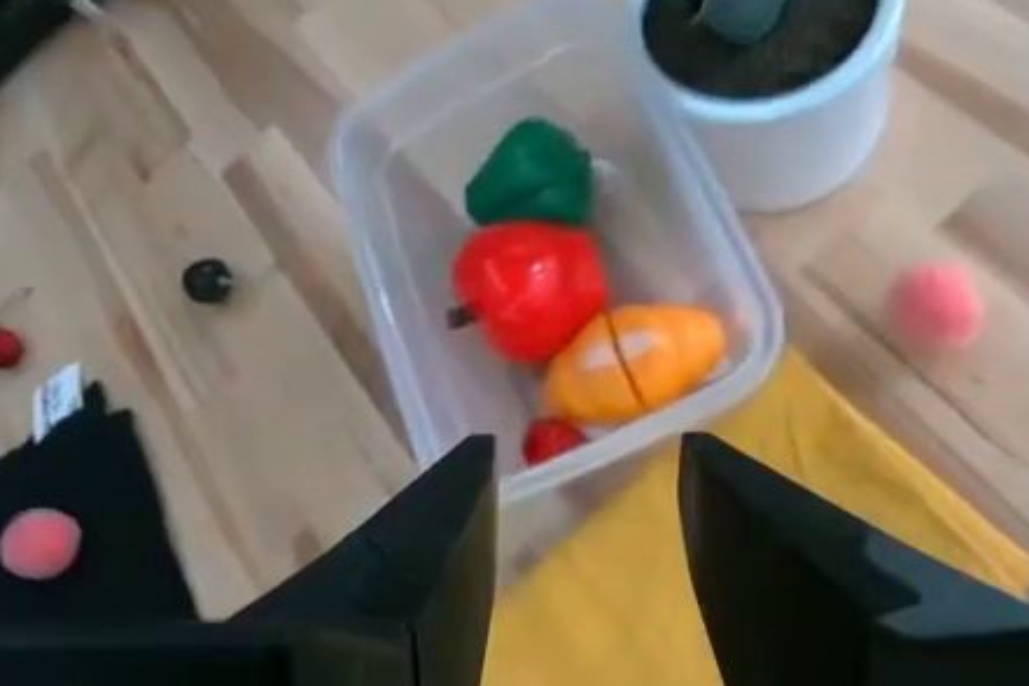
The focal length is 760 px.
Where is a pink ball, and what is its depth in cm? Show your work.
Location: (936, 302)
Endpoints: (935, 262), (935, 346)
Apparent size = 346 − 262 = 84 px
Actual size ≈ 3.0 cm
Depth = focal length × actual size ÷ apparent size = 760 × 3.0 ÷ 84 = 27.1 cm
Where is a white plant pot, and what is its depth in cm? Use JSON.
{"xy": [789, 54], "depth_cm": 25.6}
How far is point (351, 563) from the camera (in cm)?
6.8
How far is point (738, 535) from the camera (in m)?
0.082
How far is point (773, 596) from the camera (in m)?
0.074
